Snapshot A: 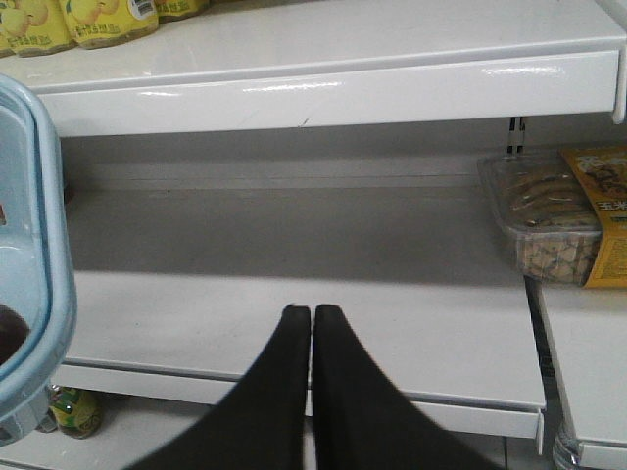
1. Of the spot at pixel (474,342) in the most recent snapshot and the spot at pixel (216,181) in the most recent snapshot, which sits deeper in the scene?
spot at pixel (216,181) in the most recent snapshot
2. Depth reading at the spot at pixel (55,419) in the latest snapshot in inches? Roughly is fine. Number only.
27
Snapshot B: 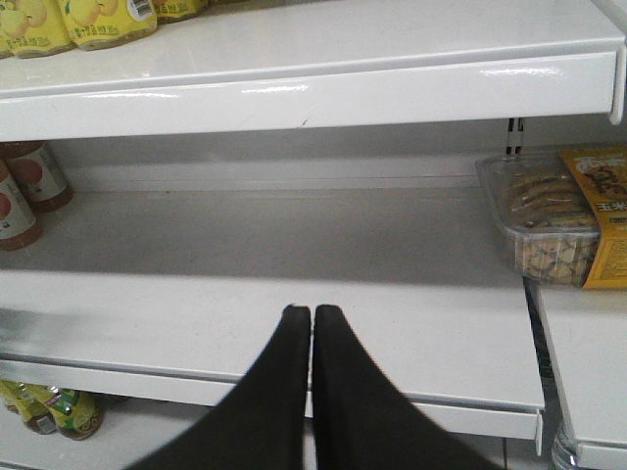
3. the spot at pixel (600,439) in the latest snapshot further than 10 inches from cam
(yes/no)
yes
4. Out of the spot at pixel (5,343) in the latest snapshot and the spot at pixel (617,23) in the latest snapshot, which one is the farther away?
spot at pixel (5,343) in the latest snapshot
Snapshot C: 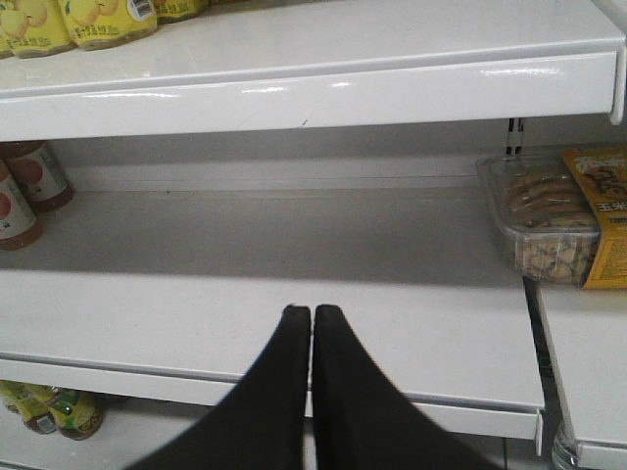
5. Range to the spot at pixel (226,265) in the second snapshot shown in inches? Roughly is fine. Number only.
24
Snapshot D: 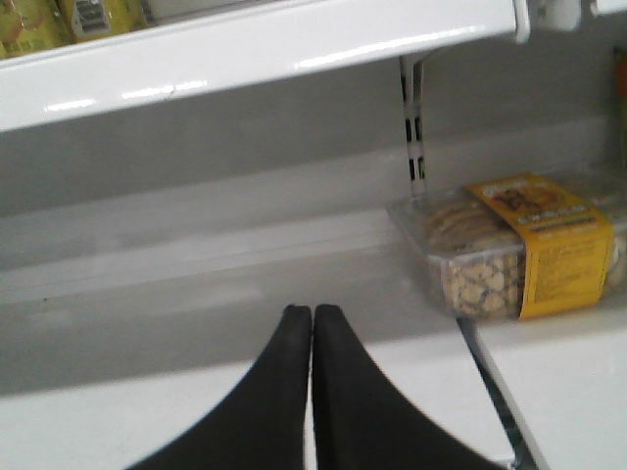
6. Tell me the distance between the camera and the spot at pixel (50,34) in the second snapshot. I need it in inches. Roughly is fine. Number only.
16
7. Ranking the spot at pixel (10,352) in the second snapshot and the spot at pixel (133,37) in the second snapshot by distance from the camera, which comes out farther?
spot at pixel (10,352) in the second snapshot
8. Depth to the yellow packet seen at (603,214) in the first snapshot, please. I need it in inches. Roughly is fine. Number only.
17
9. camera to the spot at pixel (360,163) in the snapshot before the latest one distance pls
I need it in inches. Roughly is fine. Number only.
27
